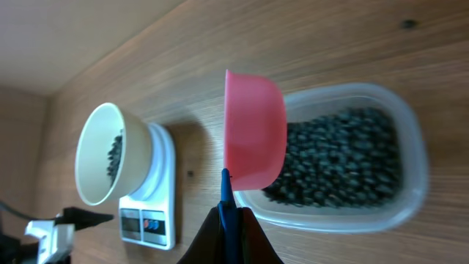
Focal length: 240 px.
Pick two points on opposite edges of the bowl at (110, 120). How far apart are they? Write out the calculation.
Physical span ≈ 13.8 cm
Edges: (107, 200), (120, 108)
Apparent span = sqrt((120 - 107)^2 + (200 - 108)^2) = 93 px
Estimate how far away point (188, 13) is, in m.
0.471
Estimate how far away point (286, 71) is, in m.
0.317
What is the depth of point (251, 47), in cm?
35.9
